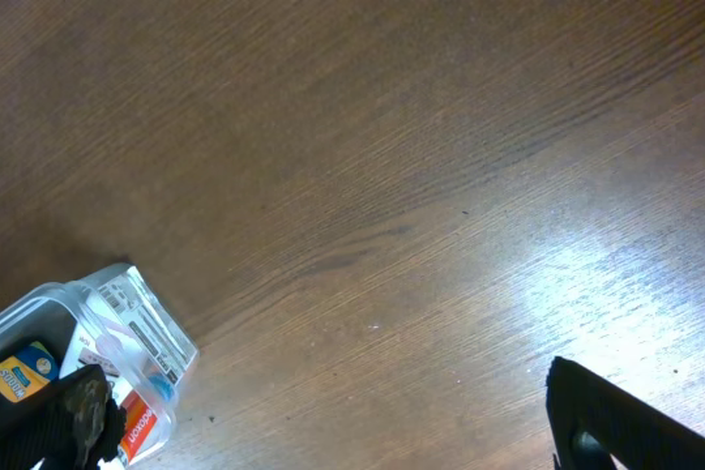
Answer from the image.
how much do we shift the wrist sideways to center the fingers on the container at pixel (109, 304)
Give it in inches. Left by 5.6 in
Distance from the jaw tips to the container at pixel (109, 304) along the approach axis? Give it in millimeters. 175 mm
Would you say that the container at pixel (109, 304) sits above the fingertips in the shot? Yes
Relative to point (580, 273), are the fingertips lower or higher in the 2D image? Lower
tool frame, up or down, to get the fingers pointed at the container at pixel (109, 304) Down
